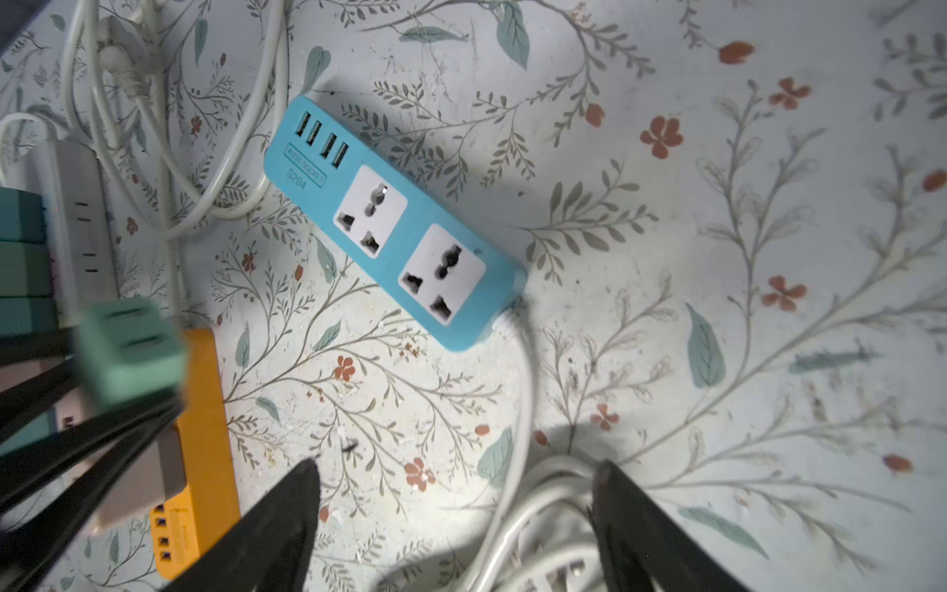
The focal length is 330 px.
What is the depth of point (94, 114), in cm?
28.5
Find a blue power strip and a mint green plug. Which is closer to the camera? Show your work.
Blue power strip: at (439, 268), depth ≈ 15.8 cm
Mint green plug: at (129, 346), depth ≈ 12.4 cm
Depths: 12.4 < 15.8
Closer to the camera: mint green plug
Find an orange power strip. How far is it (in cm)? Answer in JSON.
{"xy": [199, 514], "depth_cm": 22.7}
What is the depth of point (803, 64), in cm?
13.4
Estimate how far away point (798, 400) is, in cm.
13.7
